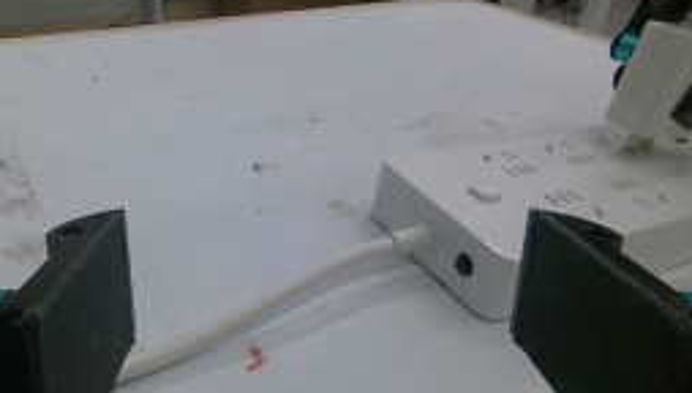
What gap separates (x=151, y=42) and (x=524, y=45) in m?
0.361

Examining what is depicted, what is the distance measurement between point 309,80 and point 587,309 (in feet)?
1.201

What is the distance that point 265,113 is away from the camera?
375mm

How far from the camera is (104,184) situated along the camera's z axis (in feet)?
0.897

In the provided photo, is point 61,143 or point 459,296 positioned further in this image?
point 61,143

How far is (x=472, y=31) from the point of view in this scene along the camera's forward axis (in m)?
0.633

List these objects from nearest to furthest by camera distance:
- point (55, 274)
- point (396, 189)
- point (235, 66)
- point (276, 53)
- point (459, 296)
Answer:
point (55, 274) < point (459, 296) < point (396, 189) < point (235, 66) < point (276, 53)

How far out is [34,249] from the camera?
0.223m

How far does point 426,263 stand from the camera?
0.828ft

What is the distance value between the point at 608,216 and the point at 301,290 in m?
0.134

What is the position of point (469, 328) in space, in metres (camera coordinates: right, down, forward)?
(0.046, 0.050, 0.228)

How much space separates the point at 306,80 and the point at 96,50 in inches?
6.34

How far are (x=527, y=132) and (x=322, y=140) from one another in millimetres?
143

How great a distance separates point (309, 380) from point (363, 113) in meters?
0.238

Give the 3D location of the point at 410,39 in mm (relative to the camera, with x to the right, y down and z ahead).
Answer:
(57, -145, 573)

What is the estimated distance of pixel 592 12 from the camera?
8.163 ft

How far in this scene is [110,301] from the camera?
9.0 cm

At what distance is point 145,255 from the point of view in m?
0.232

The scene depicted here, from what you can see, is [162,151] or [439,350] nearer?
[439,350]

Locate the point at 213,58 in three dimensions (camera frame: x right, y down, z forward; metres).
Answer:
(-0.103, -0.106, 0.453)

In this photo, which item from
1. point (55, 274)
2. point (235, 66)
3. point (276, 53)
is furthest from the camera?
point (276, 53)

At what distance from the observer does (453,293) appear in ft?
0.790

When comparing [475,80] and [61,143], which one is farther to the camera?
[475,80]
